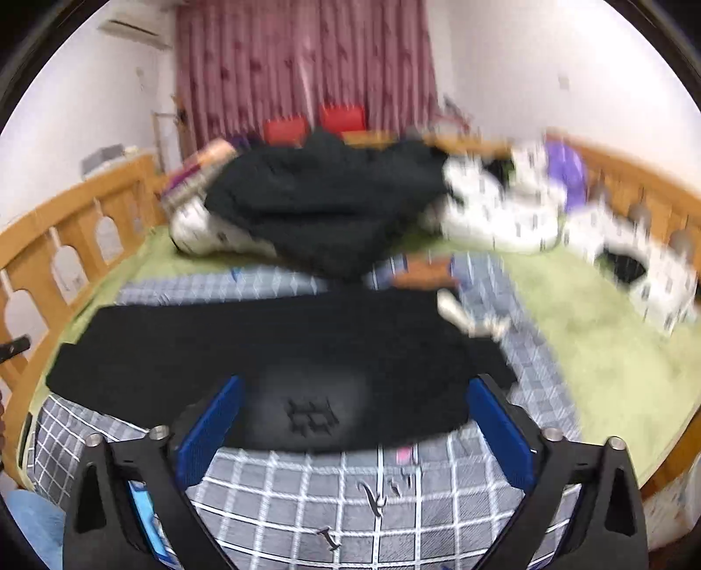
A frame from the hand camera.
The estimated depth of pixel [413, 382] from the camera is 32.3 centimeters.
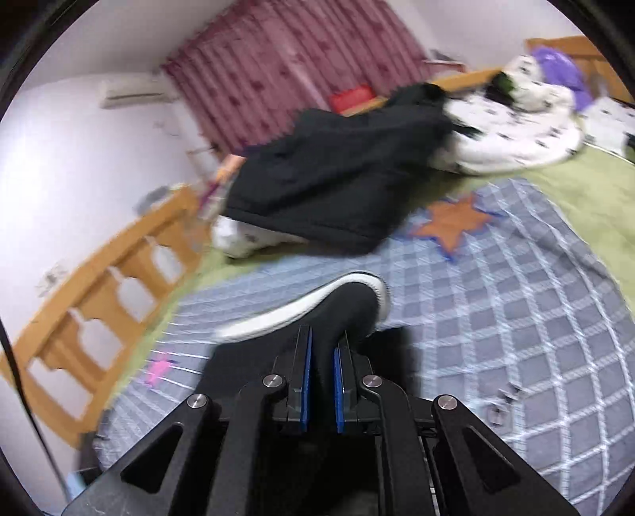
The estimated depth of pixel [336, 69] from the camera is 167.1 centimeters.
